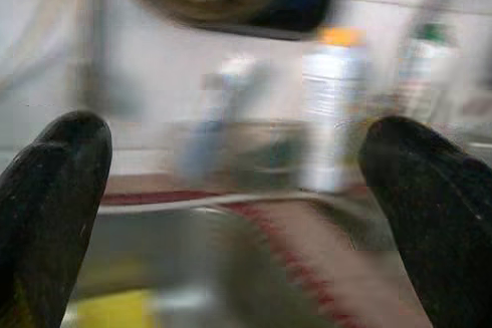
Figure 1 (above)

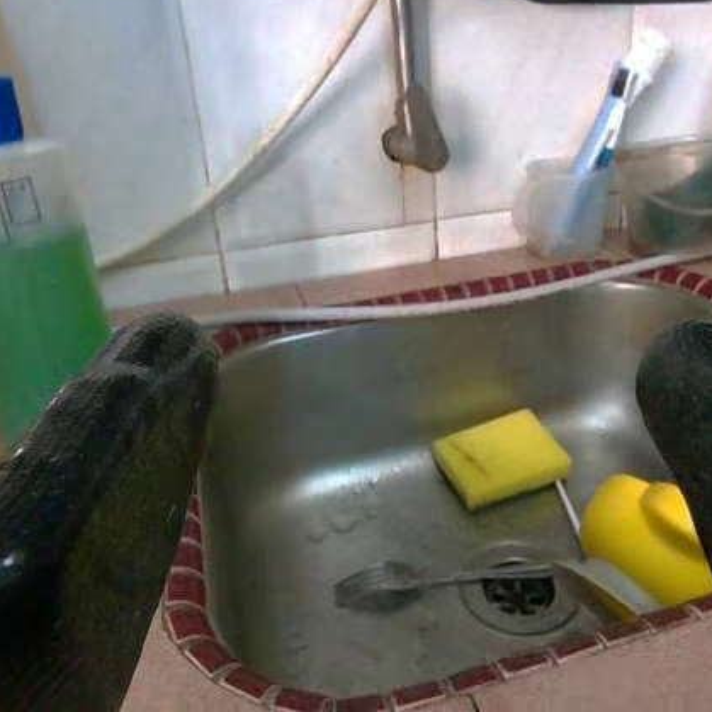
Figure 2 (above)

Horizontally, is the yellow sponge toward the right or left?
right

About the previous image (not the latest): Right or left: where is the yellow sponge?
left

